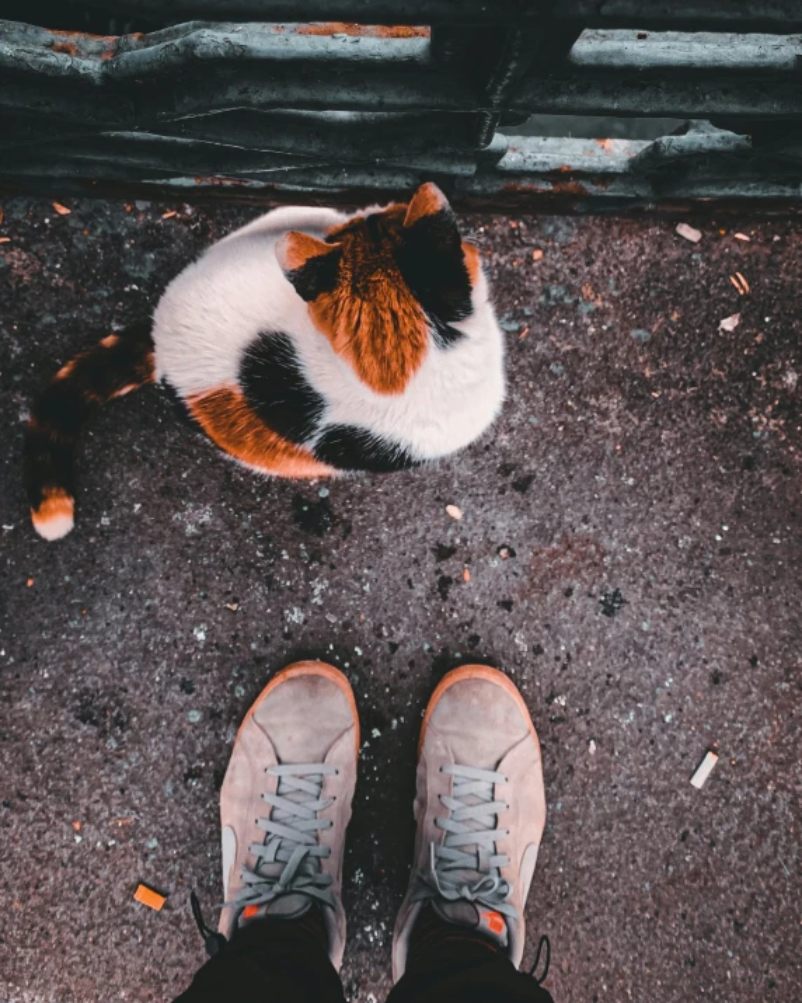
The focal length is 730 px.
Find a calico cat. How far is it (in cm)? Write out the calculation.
Position in the image: (299, 352)
Opposite edges: (30, 428), (488, 298)
Span in the image = sqrt((488 - 30)^2 + (428 - 298)^2) = 476 px
Real span: about 33.9 cm
Distance from the camera = focal length * real span / span in the image = 730 * 33.9 / 476 = 52.0 cm
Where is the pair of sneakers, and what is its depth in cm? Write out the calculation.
Position in the image: (449, 805)
Opposite edges: (222, 805), (544, 808)
Span in the image = sqrt((544 - 222)^2 + (808 - 805)^2) = 322 px
Real span: about 28.3 cm
Distance from the camera = focal length * real span / span in the image = 730 * 28.3 / 322 = 64.2 cm
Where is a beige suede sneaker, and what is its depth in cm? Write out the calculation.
Position in the image: (474, 811)
Opposite edges: (469, 926), (485, 668)
Span in the image = sqrt((485 - 469)^2 + (926 - 668)^2) = 258 px
Real span: about 22.7 cm
Distance from the camera = focal length * real span / span in the image = 730 * 22.7 / 258 = 64.2 cm
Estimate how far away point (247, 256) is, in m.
0.536
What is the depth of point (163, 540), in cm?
64.6
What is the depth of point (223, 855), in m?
0.632
